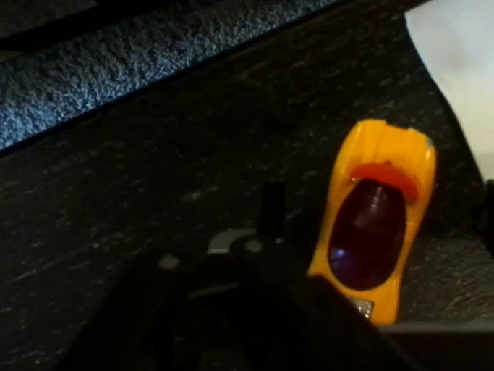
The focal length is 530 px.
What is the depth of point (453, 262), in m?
0.174
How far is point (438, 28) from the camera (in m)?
0.177
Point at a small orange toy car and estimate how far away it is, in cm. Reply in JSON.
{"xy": [382, 181], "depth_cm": 15.5}
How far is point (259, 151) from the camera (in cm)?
17.6
